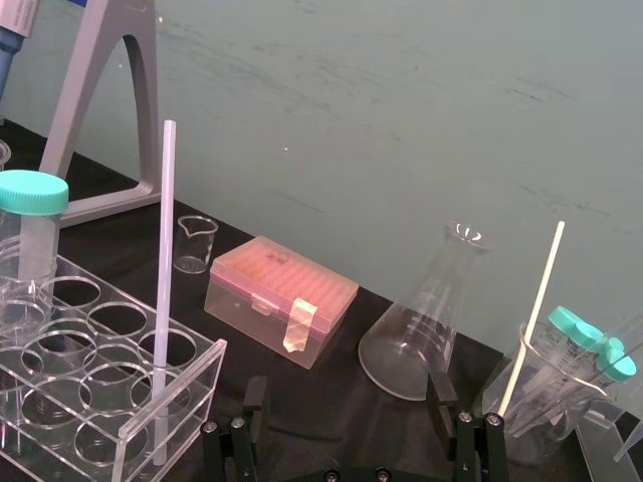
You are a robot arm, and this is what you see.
I'm wondering how far the surface at x=249, y=85 is from the surface at x=367, y=126. Give it in cm.
23.6 centimeters
Give me the range from the camera to the surface at x=409, y=351. Give it in cm.
34.0 centimeters
Where along the depth axis is the surface at x=367, y=126, counting from the camera? Give it in cm.
68.4 centimeters
What's the z-distance of the surface at x=284, y=337 from the camera? Give it in cm.
33.3 centimeters
